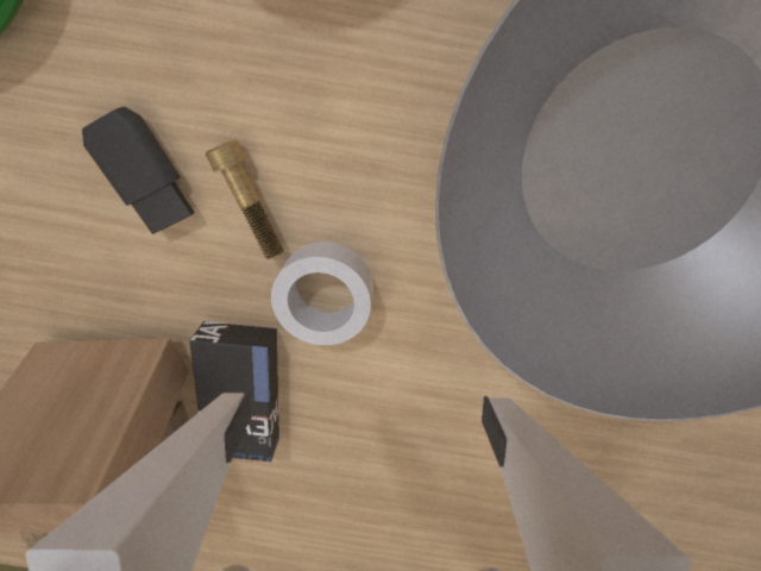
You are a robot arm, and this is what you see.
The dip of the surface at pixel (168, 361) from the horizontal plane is 90°.
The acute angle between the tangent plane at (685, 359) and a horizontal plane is 58°.
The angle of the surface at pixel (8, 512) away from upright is 74°.
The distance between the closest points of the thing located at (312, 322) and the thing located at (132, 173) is 48 millimetres.
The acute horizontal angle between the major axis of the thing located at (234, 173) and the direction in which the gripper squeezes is 68°.
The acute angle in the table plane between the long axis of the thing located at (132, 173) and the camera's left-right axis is 65°.
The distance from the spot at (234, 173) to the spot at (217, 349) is 89 millimetres.
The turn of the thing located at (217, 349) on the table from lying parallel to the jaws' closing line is 87°.
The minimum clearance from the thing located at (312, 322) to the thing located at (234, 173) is 4 millimetres.
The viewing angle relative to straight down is 27°.
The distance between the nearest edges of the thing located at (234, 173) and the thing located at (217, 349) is 44 millimetres.
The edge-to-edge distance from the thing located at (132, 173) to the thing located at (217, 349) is 54 millimetres.
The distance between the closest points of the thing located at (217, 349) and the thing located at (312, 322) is 15 millimetres.
